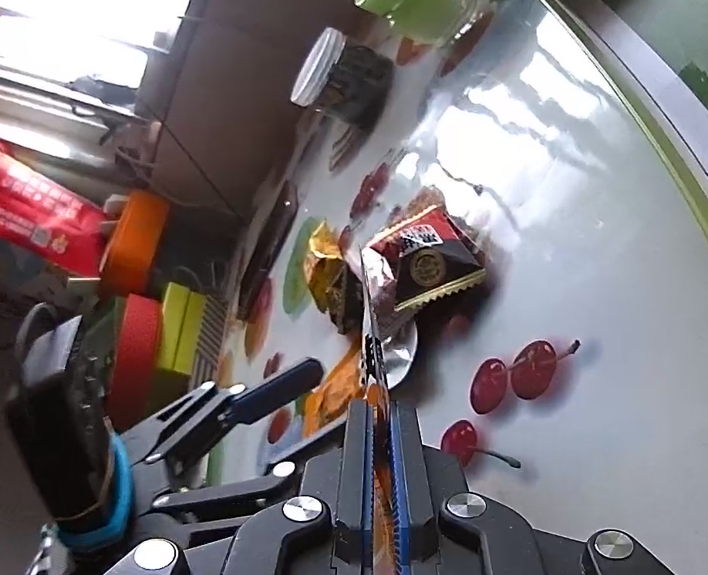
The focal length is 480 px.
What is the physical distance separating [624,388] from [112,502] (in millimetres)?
182

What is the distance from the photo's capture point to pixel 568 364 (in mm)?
127

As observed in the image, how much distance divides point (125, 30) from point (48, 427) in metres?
0.661

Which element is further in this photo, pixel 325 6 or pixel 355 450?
pixel 325 6

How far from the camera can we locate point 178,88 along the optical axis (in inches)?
25.36

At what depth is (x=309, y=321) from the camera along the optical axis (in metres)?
0.341

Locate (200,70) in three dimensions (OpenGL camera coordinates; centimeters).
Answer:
(-22.7, 31.7, -62.0)

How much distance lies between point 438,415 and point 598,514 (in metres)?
0.081

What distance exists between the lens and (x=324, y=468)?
0.099 meters

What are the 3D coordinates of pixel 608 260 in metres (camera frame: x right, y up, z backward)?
(0.073, 0.008, -0.123)

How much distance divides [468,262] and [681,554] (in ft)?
0.405

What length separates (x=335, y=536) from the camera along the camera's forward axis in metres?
0.078

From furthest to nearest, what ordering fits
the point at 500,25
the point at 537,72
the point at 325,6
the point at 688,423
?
the point at 325,6 → the point at 500,25 → the point at 537,72 → the point at 688,423

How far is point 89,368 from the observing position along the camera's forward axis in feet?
0.641

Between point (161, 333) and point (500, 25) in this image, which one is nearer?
point (500, 25)

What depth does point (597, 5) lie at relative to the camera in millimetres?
142

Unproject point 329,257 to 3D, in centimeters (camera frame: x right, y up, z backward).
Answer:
(-1.5, 1.8, -29.3)

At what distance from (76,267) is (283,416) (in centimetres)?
58.1

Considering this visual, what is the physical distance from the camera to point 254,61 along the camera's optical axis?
1.971ft

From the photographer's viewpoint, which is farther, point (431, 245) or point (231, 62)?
point (231, 62)

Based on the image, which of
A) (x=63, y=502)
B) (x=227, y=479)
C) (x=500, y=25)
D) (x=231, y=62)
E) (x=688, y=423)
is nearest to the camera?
(x=688, y=423)

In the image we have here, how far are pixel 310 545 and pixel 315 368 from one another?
0.599ft

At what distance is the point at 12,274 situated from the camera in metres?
0.685
